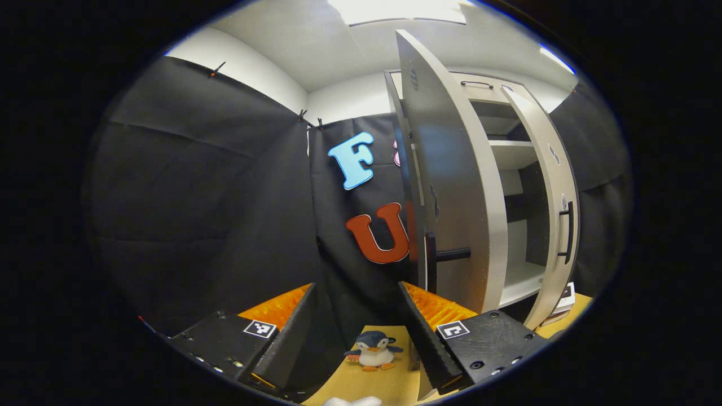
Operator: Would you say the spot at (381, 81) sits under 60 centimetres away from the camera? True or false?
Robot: False.
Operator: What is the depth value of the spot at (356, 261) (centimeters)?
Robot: Close to 97.8 centimetres.
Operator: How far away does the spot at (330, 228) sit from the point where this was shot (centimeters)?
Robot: I'd say 100.4 centimetres.
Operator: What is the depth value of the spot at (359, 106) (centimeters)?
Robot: It's about 135.6 centimetres away.
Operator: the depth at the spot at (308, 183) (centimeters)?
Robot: It's 100.6 centimetres away.
